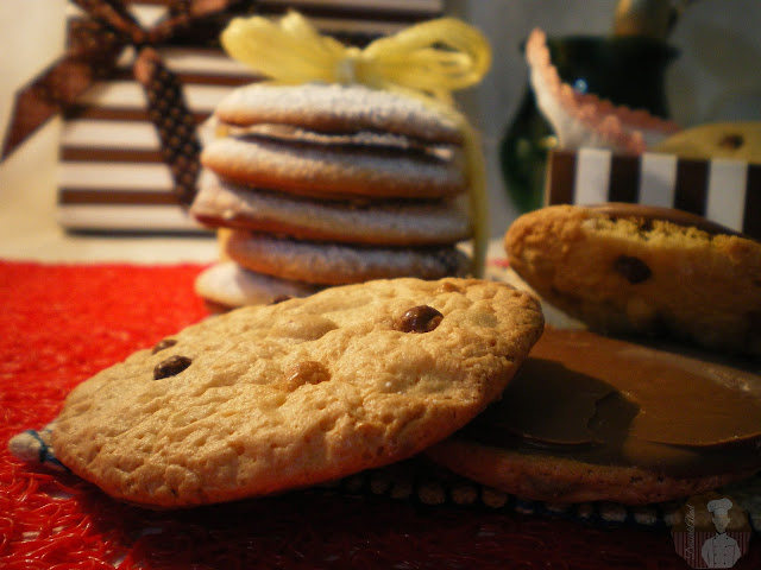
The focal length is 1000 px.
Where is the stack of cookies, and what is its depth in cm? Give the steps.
Location: (329, 192)
Edge pixels: (192, 207), (465, 178)
Size in the image = √((465 - 192)² + (207 - 178)²) = 275 px
True size ≈ 6.5 cm
Distance from the camera = focal length × true size / size in the image = 1000 × 6.5 / 275 = 23.6 cm
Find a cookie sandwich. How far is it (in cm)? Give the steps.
Location: (297, 392)
Edge pixels: (58, 456), (540, 324)
Size in the image = √((540 - 58)² + (456 - 324)²) = 500 px
True size ≈ 8.4 cm
Distance from the camera = focal length × true size / size in the image = 1000 × 8.4 / 500 = 16.8 cm
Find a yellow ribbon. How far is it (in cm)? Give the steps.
Location: (379, 68)
Edge pixels: (234, 18), (477, 134)
Size in the image = √((477 - 234)² + (134 - 18)²) = 269 px
True size ≈ 7.1 cm
Distance from the camera = focal length × true size / size in the image = 1000 × 7.1 / 269 = 26.4 cm
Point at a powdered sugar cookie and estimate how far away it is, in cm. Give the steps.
Location: (331, 215)
Edge pixels: (193, 203), (469, 227)
Size in the image = √((469 - 193)² + (227 - 203)²) = 277 px
True size ≈ 6.6 cm
Distance from the camera = focal length × true size / size in the image = 1000 × 6.6 / 277 = 23.8 cm
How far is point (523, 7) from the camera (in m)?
0.419
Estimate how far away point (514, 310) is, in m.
0.179
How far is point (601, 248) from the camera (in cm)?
19.5
